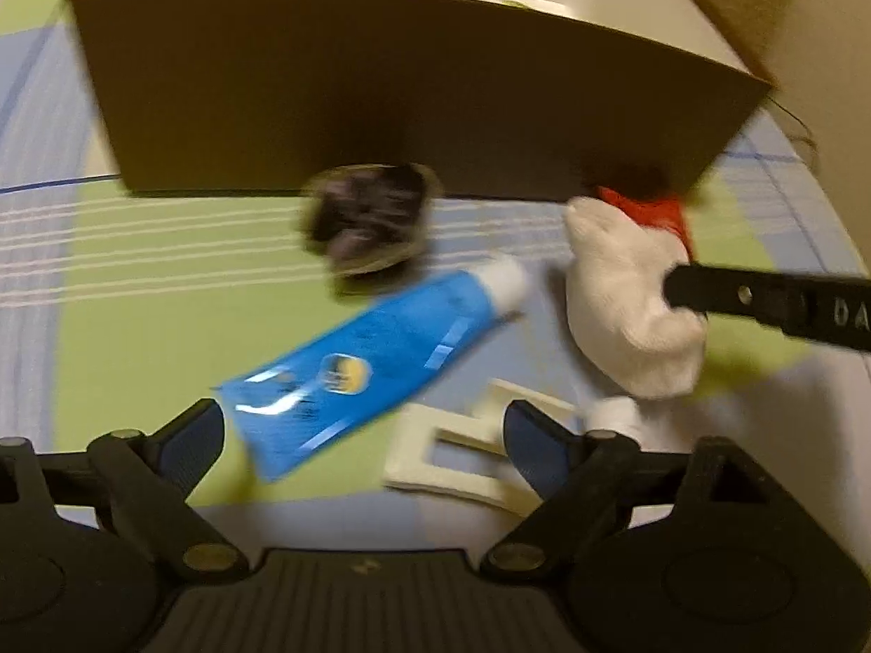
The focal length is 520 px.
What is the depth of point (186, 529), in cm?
6.6
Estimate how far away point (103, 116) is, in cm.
20.4
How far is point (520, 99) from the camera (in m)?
0.217
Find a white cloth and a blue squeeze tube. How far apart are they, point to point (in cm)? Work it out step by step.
White cloth: pixel (649, 346), depth ~ 18.1 cm
Blue squeeze tube: pixel (372, 362), depth ~ 21.5 cm
Difference in the image plane ~ 10.8 cm
Depth difference = 21.5 - 18.1 = 3.4 cm
Distance = sqrt(difference in the image plane**2 + depth difference**2) = sqrt(10.8**2 + 3.4**2) = 11.3 cm
